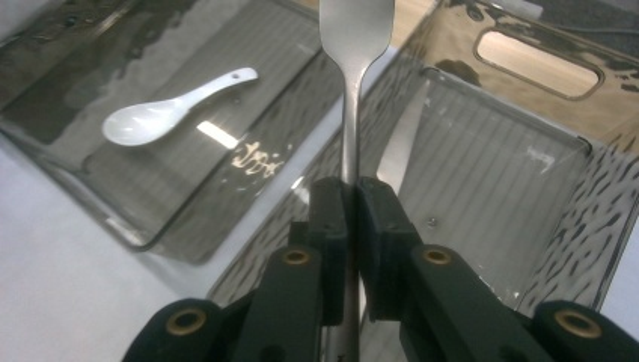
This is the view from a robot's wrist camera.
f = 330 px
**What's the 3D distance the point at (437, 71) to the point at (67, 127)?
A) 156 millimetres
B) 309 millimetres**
B)

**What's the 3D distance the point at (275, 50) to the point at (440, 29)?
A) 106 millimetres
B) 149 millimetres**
B)

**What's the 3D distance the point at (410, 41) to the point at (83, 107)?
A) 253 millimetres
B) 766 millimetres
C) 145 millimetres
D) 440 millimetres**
A)

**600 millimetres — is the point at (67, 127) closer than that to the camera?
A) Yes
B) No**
A)

